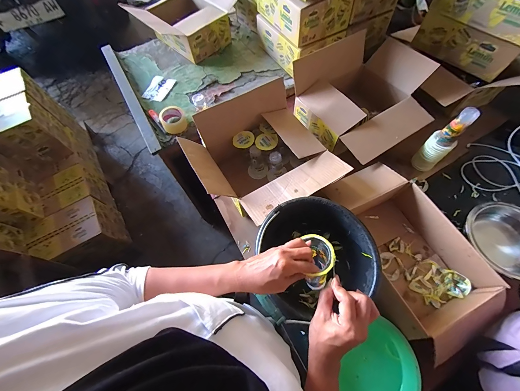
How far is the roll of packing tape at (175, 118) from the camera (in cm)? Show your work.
Edges: (159, 120), (187, 120)
True span: about 11.1 cm
Span in the image = 187 - 159 = 28 px
Focal length: about 230 px
Distance from the camera = focal length * true span / span in the image = 230 * 11.1 / 28 = 91.2 cm
